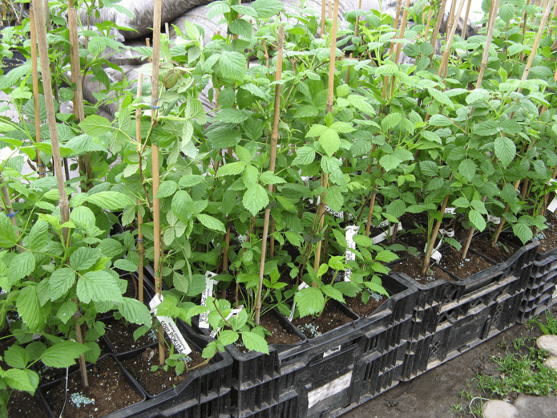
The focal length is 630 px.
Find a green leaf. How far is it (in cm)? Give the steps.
Position in the image: (62, 354)
Opposite edges: (42, 360), (86, 346)
Apparent span = √((86 − 42)² + (360 − 346)²) = 46 px
True span ≈ 7.3 cm
Depth = focal length × true span ÷ apparent span = 630 × 7.3 ÷ 46 = 100.0 cm
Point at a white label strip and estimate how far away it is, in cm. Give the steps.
Position in the image: (170, 328)
Opposite edges: (152, 298), (187, 355)
Apparent span = √((187 − 152)² + (355 − 298)²) = 67 px
True span ≈ 11.3 cm
Depth = focal length × true span ÷ apparent span = 630 × 11.3 ÷ 67 = 106.3 cm
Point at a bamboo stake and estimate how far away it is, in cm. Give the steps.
Position in the image: (270, 169)
Opposite edges: (258, 323), (282, 27)
Apparent span = √((282 − 258)² + (323 − 27)²) = 297 px
True span ≈ 50.6 cm
Depth = focal length × true span ÷ apparent span = 630 × 50.6 ÷ 297 = 107.3 cm
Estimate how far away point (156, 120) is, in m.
0.96
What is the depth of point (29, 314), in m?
0.90
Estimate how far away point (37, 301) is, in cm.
91.1
